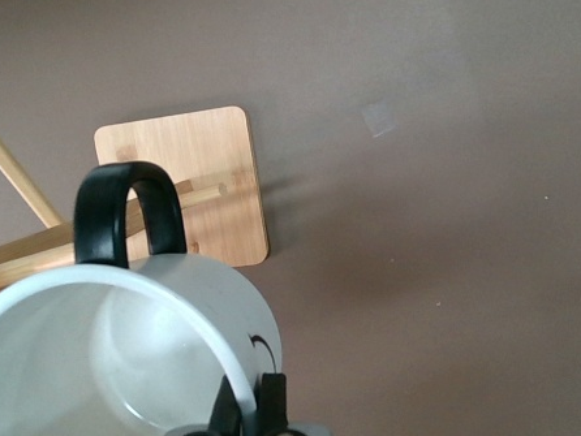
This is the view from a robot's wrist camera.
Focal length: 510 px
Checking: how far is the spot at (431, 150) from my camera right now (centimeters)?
approximately 47.9 cm

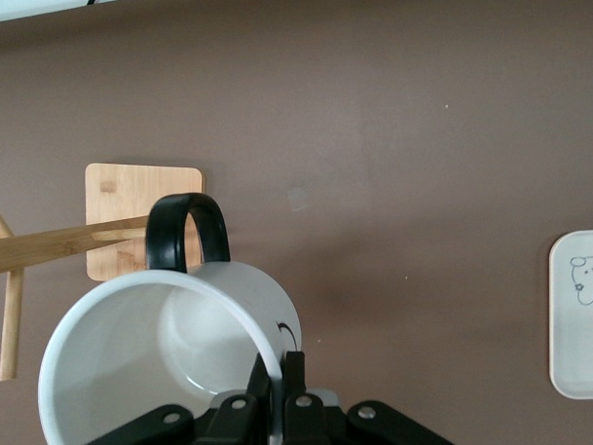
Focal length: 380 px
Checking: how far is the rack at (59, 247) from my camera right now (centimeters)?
approximately 33.2 cm

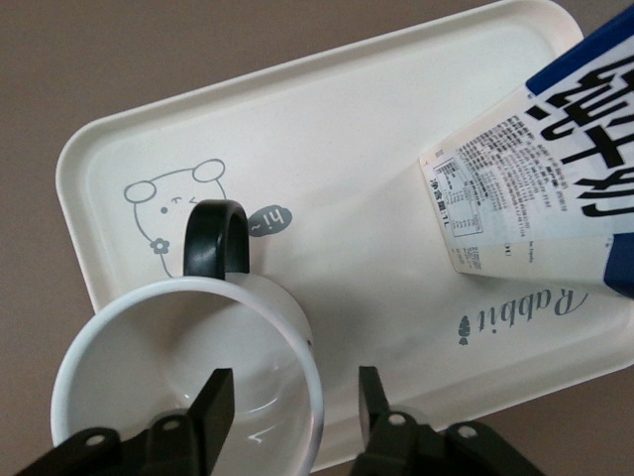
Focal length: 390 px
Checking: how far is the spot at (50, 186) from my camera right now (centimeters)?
approximately 21.9 cm

